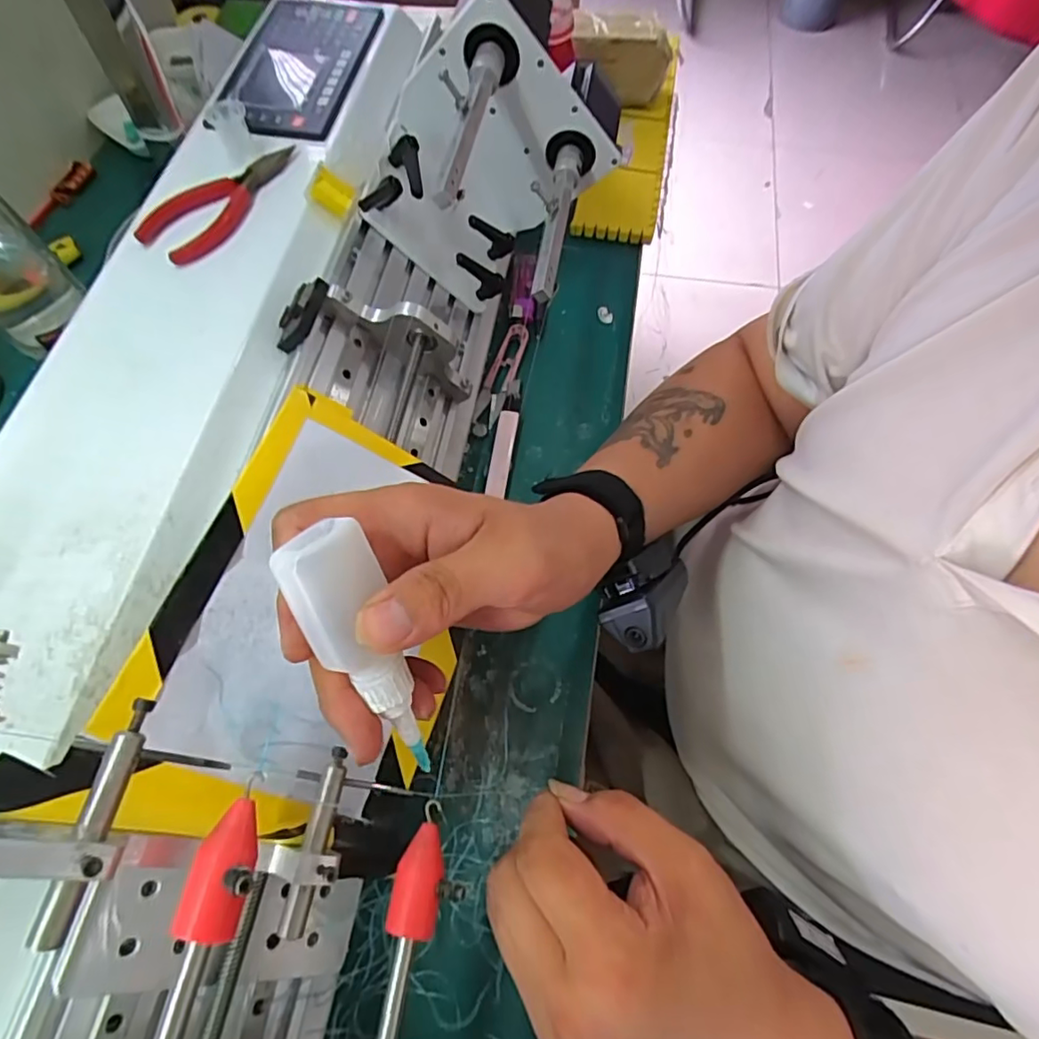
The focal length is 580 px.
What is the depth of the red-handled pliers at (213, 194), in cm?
39.0
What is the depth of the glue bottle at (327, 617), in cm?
22.0
